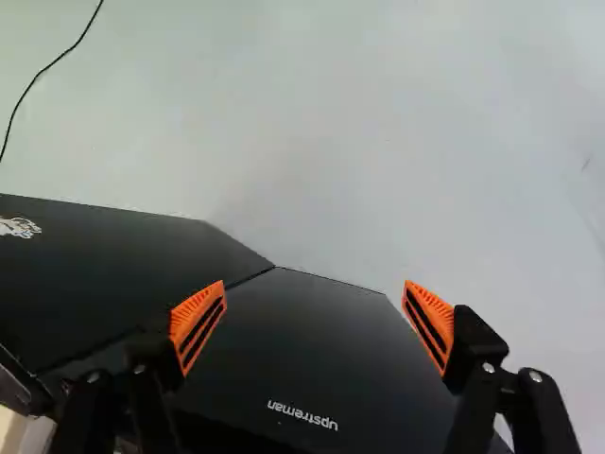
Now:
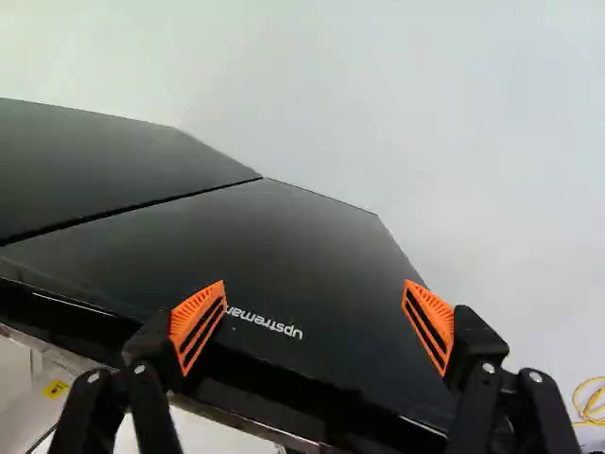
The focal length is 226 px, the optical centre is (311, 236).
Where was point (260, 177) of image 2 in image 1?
[273, 266]
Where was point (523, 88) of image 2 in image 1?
[497, 204]
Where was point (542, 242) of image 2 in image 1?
[544, 340]
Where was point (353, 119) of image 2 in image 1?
[356, 222]
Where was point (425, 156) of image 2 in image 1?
[421, 255]
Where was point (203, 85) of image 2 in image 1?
[234, 190]
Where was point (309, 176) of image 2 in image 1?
[317, 267]
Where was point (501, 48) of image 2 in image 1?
[474, 175]
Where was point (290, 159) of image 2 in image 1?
[301, 251]
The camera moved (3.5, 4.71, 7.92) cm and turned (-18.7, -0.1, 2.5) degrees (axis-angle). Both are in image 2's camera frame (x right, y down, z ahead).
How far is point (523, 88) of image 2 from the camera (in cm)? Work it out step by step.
In image 1: (497, 204)
Lens distortion: too large to triangulate
Depth by eye ≈ 71.1 cm
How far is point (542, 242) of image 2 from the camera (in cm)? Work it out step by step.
In image 1: (544, 340)
Lens distortion: too large to triangulate
Depth by eye ≈ 83.6 cm
